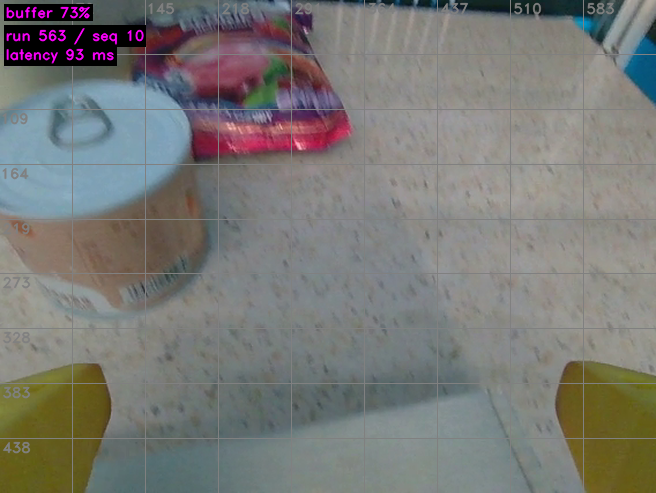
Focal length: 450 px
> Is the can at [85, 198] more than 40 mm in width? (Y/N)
Y
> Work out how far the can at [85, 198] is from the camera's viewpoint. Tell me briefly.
From the viewpoint of this photo, the can at [85, 198] is 143 mm away.
